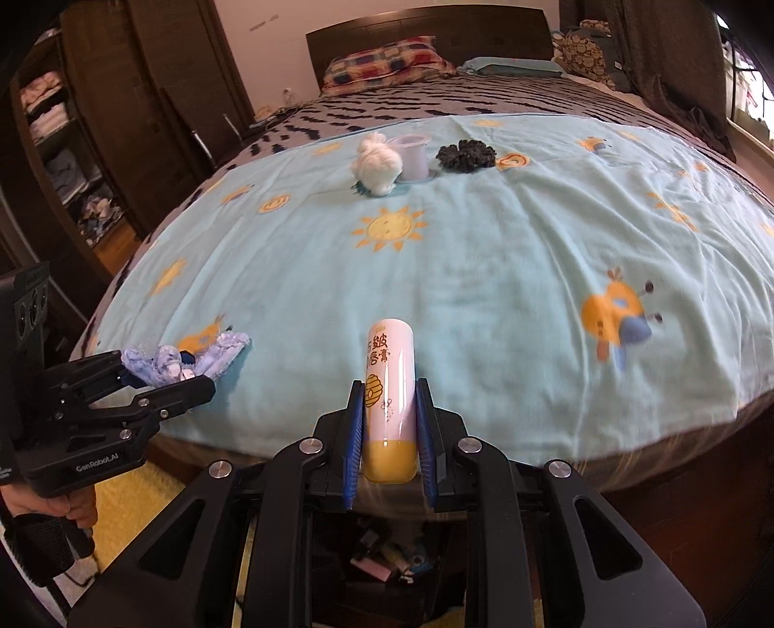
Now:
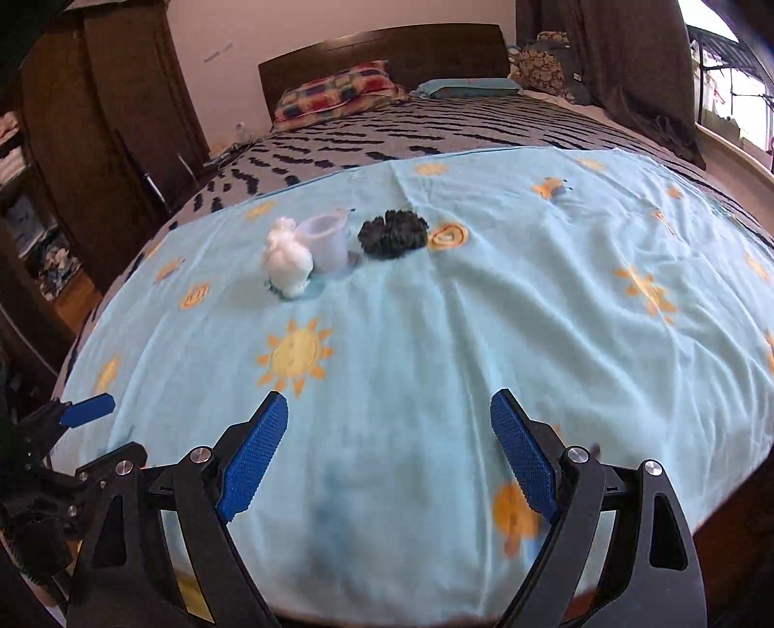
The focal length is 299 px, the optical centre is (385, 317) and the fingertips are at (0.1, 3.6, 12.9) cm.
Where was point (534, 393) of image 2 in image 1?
[597, 248]
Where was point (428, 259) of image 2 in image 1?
[498, 173]
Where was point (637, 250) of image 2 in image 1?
[665, 189]
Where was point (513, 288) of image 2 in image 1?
[571, 190]
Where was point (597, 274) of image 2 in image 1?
[633, 194]
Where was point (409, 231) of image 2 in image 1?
[481, 154]
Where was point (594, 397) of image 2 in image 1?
[641, 252]
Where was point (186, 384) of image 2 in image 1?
[270, 263]
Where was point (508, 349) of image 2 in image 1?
[573, 223]
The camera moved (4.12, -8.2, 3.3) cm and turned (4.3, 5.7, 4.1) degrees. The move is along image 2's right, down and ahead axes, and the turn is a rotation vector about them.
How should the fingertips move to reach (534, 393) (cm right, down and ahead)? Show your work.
In image 1: (597, 248)
Lens distortion: too large to triangulate
Depth ≈ 13.8 cm
Right of the camera ≈ 7.7 cm
Down from the camera ≈ 3.9 cm
From the fingertips = (right, down, depth) - fingertips = (7.7, 3.9, 13.8) - (0.1, 3.6, 12.9) = (7.6, 0.3, 0.9) cm
Between the fingers? no
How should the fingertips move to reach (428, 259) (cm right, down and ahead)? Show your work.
In image 1: (498, 173)
Lens distortion: too large to triangulate
Depth ≈ 24.5 cm
Right of the camera = (x - centre x) × depth / focal length = (428 - 385) × 24.5 / 299 = 3.5 cm
Down from the camera = (y - centre y) × depth / focal length = (259 - 317) × 24.5 / 299 = -4.8 cm
From the fingertips = (right, down, depth) - fingertips = (3.5, -4.8, 24.5) - (0.1, 3.6, 12.9) = (3.4, -8.4, 11.6) cm
Between the fingers? no
